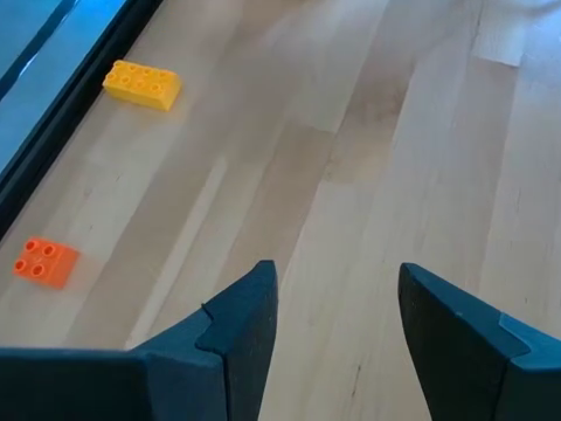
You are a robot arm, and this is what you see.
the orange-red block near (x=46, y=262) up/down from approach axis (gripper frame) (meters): down 0.080
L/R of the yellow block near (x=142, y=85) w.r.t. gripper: left
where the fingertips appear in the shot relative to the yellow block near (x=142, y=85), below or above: below
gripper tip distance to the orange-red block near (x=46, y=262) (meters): 0.279
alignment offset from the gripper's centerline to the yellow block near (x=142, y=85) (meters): left 0.162 and up 0.048
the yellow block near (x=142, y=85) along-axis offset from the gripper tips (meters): 0.278
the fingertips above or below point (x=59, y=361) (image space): above
